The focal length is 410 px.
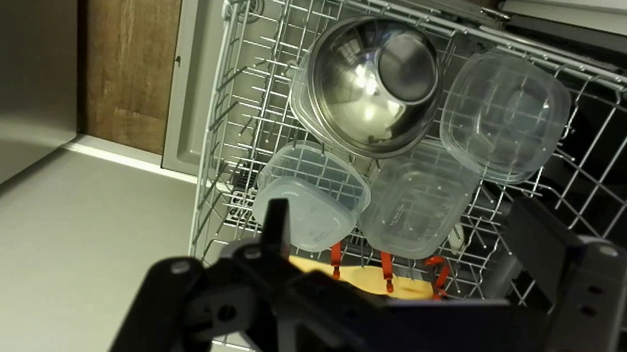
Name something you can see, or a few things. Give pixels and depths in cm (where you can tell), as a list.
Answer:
- shiny round steel bowl (366, 95): 48.7 cm
- grey wire rack (271, 76)

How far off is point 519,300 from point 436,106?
375 millimetres

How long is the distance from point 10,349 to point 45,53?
30.56 inches

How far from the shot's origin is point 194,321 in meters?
0.108

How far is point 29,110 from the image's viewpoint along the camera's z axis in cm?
105.4

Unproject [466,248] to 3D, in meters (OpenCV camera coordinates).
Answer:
(0.273, 0.130, 0.716)

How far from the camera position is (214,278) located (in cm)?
11.3

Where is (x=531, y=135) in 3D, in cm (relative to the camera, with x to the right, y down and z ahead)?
(28.7, -5.4, 52.7)

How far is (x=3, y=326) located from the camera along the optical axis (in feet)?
2.140

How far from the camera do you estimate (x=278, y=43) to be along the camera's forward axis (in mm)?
580

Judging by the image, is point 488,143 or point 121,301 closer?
point 488,143

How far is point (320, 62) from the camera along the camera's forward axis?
50.9 centimetres

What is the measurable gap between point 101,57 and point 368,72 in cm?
114.7

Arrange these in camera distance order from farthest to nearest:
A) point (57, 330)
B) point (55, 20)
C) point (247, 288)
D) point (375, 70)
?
point (55, 20) → point (57, 330) → point (375, 70) → point (247, 288)

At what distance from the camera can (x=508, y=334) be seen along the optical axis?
0.086 meters

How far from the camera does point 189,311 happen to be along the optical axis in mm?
99

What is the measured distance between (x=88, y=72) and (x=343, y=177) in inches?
44.56
